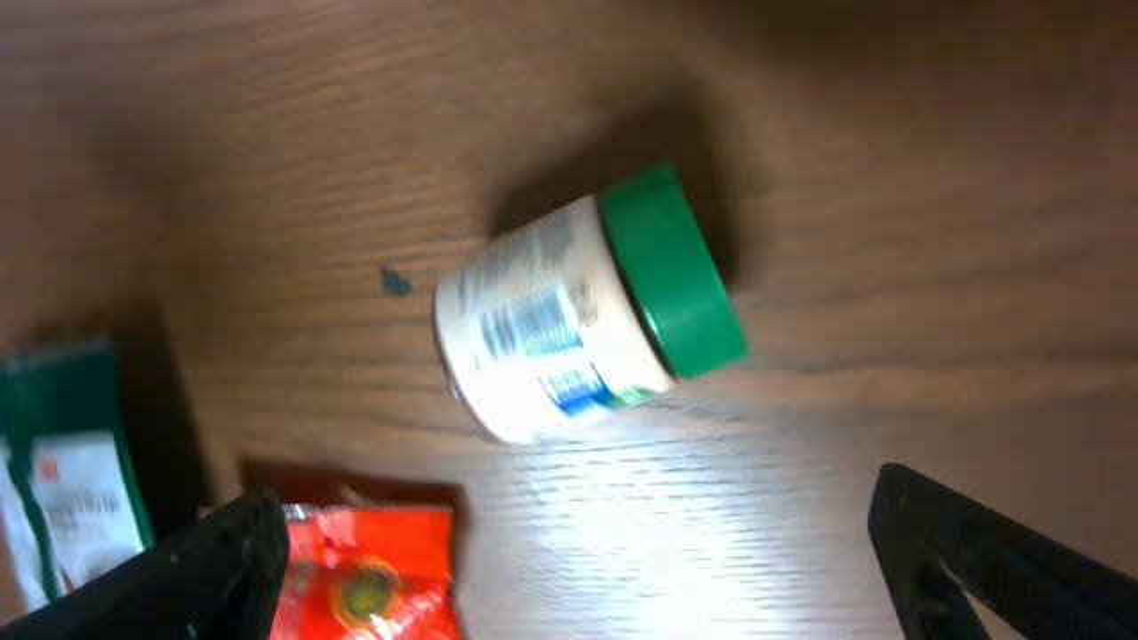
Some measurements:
Side to side, the width of the jar is about 0.080 m.
To grasp the green lid, the gripper must open about 0.023 m.
At its longest, the green lid measures roughly 0.057 m.
From the look of it, the green lid is 0.154 m from the camera.
